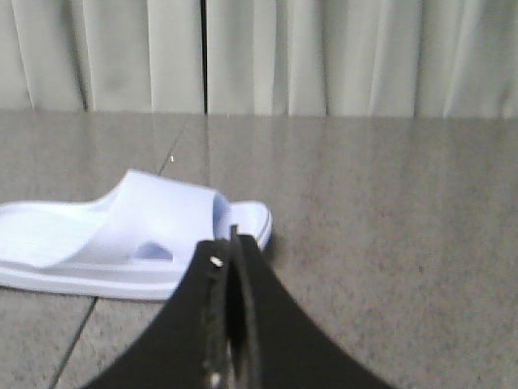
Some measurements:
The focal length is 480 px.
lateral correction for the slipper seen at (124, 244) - left
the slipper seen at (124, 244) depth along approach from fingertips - 7.4 inches
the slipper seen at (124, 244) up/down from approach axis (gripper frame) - 4.4 inches down
